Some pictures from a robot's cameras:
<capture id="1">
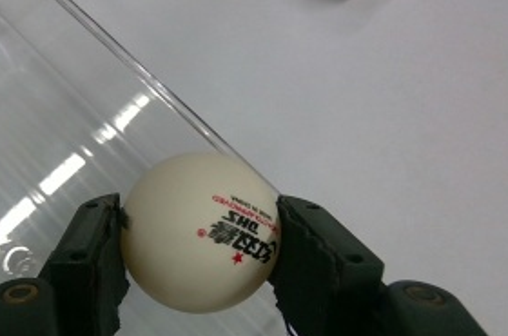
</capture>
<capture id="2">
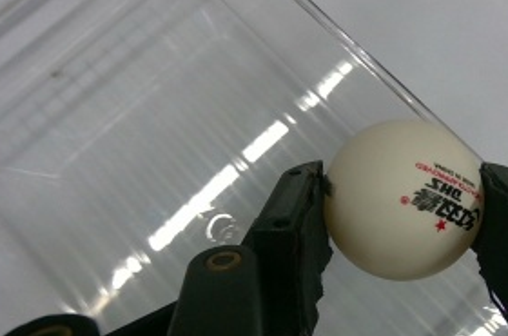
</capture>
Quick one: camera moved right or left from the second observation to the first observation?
right

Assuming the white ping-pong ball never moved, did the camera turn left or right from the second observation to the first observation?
right

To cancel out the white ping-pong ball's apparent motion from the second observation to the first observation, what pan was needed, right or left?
left

